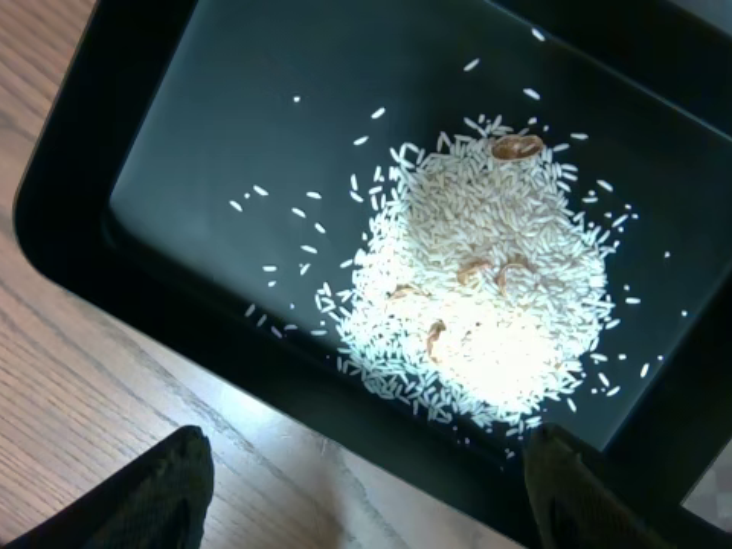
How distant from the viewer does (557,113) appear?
20.0 centimetres

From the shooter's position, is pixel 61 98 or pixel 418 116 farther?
pixel 418 116

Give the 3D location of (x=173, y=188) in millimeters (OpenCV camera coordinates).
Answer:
(-85, -38, 217)

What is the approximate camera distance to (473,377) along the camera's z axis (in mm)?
217

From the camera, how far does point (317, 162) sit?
0.211 metres

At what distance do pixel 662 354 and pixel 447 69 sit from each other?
0.151 metres

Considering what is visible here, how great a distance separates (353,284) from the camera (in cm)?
21.6

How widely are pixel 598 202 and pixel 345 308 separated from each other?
0.378 feet

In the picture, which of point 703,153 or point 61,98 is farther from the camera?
point 703,153

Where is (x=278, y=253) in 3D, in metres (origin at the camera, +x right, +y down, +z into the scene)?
(-0.039, -0.009, 0.218)

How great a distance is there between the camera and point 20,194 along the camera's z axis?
18.0 cm

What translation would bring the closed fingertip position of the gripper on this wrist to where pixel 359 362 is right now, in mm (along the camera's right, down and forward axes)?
(-2, 5, 127)

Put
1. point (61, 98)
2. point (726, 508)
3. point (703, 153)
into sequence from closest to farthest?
point (61, 98) < point (703, 153) < point (726, 508)

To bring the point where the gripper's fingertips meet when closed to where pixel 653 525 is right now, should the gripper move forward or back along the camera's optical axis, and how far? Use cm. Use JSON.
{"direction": "back", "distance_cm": 3.8}

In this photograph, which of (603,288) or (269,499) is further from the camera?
(269,499)

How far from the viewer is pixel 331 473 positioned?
23.5 centimetres

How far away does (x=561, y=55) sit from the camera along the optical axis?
0.647ft

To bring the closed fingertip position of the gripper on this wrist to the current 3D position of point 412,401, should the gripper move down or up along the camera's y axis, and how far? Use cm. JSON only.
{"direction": "down", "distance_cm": 2.3}

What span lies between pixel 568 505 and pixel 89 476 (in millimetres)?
251

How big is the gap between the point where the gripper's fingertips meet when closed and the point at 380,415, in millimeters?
125

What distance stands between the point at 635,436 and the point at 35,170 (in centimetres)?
26.2

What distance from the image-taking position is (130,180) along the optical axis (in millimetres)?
218

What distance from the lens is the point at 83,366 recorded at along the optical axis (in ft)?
0.774

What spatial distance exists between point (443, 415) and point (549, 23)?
0.168 metres

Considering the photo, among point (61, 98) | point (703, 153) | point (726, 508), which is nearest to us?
point (61, 98)

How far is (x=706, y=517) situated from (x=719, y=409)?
0.075 metres

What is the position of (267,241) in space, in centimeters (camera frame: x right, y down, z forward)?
(-4.3, -1.4, 21.7)
